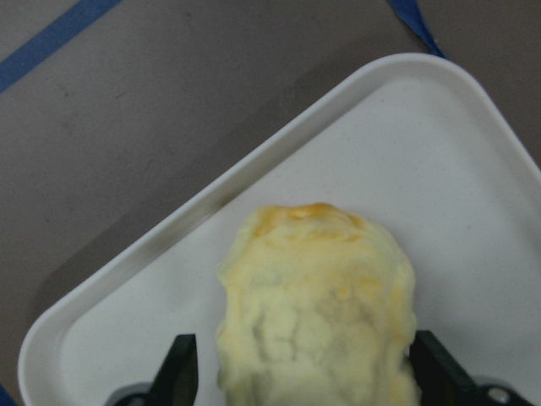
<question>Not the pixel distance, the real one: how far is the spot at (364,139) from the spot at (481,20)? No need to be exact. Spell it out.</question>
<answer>Sixty-six millimetres</answer>
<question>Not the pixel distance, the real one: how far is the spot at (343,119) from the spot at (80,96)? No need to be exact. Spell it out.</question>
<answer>One hundred eight millimetres</answer>
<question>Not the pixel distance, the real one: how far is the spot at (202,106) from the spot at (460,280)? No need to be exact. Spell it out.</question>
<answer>One hundred twenty-nine millimetres</answer>
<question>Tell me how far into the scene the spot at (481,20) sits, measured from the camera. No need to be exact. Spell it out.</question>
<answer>One hundred fifty-seven millimetres</answer>
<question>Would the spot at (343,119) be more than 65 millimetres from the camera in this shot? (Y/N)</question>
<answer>Y</answer>
